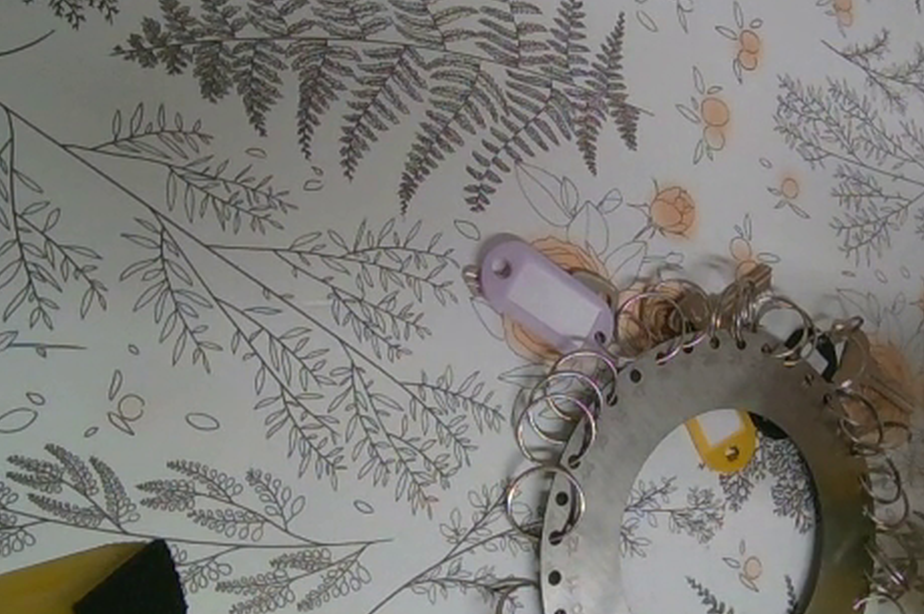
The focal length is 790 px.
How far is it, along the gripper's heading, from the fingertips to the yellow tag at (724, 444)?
approximately 148 millimetres

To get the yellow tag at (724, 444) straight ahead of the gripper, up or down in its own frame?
down

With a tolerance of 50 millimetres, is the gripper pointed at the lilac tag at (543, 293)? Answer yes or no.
yes

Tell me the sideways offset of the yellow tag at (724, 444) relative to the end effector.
59 millimetres right

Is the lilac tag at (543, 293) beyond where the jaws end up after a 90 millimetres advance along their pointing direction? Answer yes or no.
yes

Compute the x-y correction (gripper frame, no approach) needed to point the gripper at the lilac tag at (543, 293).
3 millimetres left and 35 millimetres down

